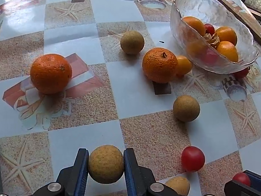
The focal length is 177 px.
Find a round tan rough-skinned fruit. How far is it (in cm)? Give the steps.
Position in the image: (106, 164)
Edge pixels: (106, 144), (106, 184)
Span in the image = 184 − 144 = 40 px
Actual span ≈ 2.6 cm
Distance = focal length × actual span / span in the image = 177 × 2.6 / 40 = 11.5 cm
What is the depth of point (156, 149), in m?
0.154
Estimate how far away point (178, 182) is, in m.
0.125
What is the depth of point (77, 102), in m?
0.165
